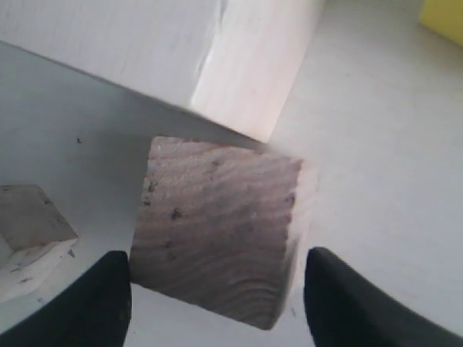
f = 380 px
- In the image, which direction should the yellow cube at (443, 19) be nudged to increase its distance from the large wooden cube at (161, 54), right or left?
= right
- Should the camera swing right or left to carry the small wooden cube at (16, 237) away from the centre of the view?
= right
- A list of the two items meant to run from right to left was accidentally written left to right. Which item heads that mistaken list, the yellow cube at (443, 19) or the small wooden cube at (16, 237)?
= the small wooden cube
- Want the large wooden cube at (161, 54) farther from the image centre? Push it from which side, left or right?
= right
